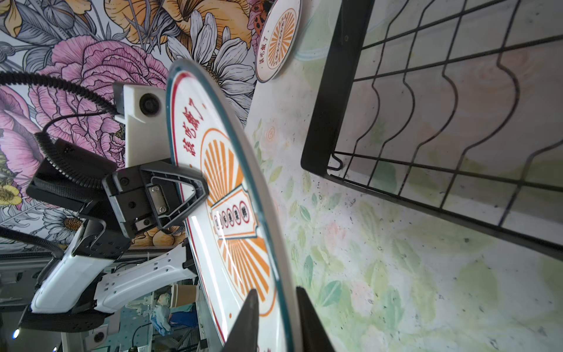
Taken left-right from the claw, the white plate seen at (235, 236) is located 0.025 meters to the left.
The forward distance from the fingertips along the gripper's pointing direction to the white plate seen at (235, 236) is 0.042 meters.
